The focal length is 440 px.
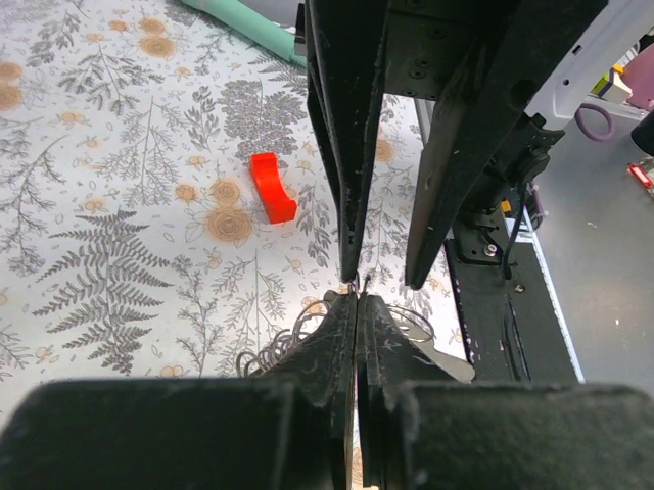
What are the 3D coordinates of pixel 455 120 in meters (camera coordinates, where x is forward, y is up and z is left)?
(0.127, 0.037, -0.038)

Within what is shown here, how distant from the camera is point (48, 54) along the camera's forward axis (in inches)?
20.35

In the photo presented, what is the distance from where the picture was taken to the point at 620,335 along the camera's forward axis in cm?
47.3

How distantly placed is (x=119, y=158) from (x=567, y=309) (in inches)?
20.06

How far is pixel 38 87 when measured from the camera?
0.488m

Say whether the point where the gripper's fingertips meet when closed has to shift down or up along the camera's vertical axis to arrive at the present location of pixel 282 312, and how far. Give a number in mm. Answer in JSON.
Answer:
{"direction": "down", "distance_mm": 42}

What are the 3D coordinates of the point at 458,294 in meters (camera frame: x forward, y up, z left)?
(0.459, -0.053, -0.141)

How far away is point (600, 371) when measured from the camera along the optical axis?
0.441m

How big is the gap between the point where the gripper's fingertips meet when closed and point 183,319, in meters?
0.274

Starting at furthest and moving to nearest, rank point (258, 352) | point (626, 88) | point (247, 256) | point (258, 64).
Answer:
point (626, 88) → point (258, 64) → point (247, 256) → point (258, 352)

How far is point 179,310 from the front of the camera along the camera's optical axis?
1.269 ft

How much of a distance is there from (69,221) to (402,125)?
403mm

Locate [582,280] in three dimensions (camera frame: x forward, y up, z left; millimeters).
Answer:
(508, -43, -313)

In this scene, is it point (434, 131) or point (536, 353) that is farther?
point (536, 353)

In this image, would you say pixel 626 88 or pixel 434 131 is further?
pixel 626 88

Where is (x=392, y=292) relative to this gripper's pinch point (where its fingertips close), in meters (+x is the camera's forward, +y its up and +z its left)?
(0.295, -0.028, -0.056)

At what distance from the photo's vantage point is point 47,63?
509 mm

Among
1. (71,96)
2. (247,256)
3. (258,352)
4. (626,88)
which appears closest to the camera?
(258,352)

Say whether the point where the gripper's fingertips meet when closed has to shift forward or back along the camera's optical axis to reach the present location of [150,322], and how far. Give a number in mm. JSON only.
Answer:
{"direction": "forward", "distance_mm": 228}

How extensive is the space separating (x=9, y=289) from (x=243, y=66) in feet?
1.217

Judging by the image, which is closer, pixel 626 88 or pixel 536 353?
pixel 536 353

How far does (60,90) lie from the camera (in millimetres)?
493

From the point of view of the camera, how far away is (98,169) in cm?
44.8

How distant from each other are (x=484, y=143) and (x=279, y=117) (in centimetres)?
45.1

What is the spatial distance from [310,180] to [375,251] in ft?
0.369

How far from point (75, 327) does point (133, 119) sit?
23.8 centimetres

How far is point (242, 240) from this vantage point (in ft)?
1.440
